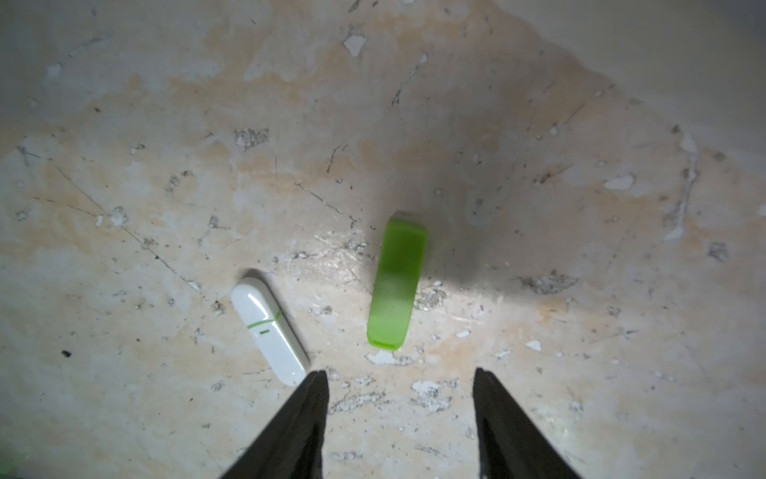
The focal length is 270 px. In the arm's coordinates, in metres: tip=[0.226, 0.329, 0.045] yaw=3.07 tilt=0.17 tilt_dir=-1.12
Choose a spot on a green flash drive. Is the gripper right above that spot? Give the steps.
Green flash drive: at (395, 282)
Spot straight below the gripper: (396, 336)
Gap right in the image: about -0.001 m
Gap up in the image: about 0.025 m
Image right, in the arm's axes = (cos(yaw), sin(yaw)) = (cos(3.07), sin(3.07)) = (-0.997, 0.072)
Image up, in the arm's axes = (-sin(yaw), cos(yaw)) = (-0.072, -0.997)
Move = gap right * image right + gap up * image up = -0.001 * (-0.997, 0.072) + 0.025 * (-0.072, -0.997) = (-0.001, -0.025) m
Goal = tip + move = (0.226, 0.329) + (-0.001, -0.025) = (0.225, 0.304) m
Length of the move = sqrt((-0.001)^2 + (-0.025)^2) = 0.025 m
Lined up (within 0.02 m)? 0.025 >= 0.02, so no
